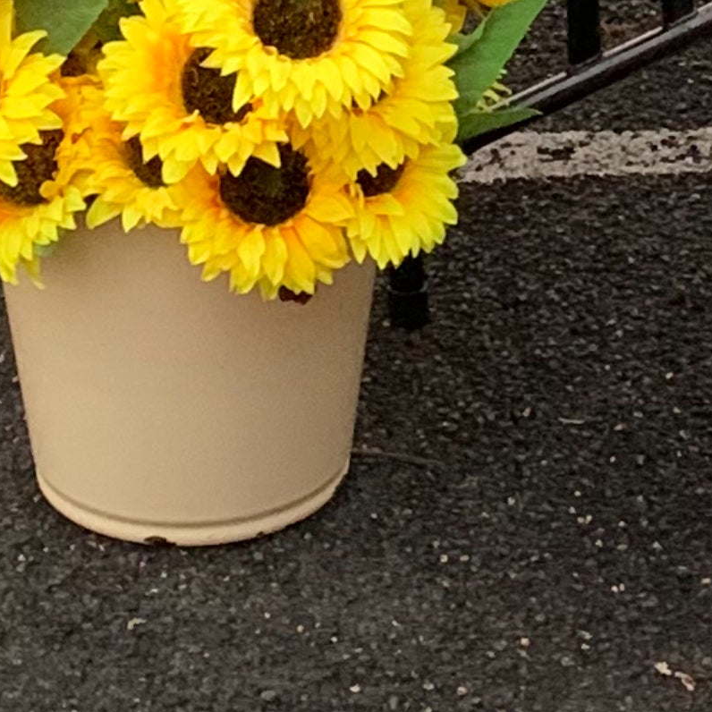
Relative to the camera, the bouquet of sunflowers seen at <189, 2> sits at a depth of 1.92 meters.
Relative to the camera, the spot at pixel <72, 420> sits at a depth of 2.11 meters.
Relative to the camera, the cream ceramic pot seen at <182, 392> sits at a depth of 2.07 meters.
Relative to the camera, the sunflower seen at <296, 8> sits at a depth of 1.92 meters.
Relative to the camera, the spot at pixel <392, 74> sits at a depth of 1.92 meters.
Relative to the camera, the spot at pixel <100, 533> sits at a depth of 2.16 meters.
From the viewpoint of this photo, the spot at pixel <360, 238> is 1.97 meters away.
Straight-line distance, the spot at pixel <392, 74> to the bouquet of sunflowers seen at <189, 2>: 0.13 meters.
